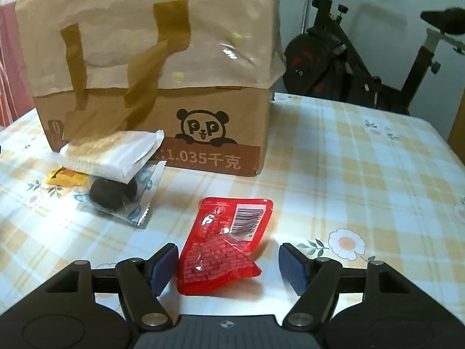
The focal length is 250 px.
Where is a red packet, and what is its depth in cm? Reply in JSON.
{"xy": [225, 240], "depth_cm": 14.5}
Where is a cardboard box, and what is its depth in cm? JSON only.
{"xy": [163, 77], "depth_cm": 18.3}
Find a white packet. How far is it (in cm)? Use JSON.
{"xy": [114, 158], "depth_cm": 17.9}
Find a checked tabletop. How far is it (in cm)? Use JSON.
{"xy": [363, 183], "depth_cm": 22.4}
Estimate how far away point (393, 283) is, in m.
0.068
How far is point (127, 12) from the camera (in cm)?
15.2
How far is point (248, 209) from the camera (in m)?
0.167
